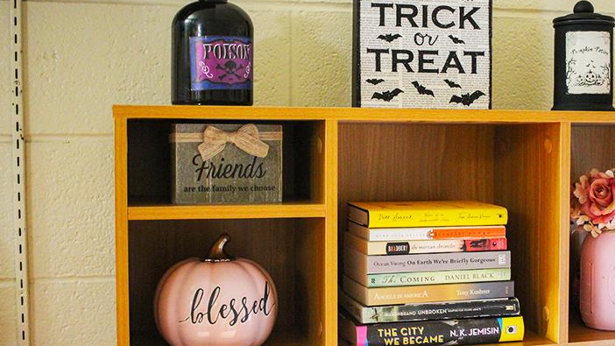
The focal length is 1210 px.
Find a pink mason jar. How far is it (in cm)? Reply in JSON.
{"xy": [612, 281], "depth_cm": 171.7}
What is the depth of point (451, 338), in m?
1.63
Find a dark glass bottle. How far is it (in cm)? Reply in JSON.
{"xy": [212, 49], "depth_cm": 155.1}
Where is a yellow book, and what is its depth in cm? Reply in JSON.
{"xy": [425, 213], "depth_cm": 163.7}
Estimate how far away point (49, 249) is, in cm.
170.4
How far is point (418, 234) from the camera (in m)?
1.63
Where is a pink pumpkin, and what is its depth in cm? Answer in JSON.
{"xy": [215, 305], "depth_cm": 156.1}
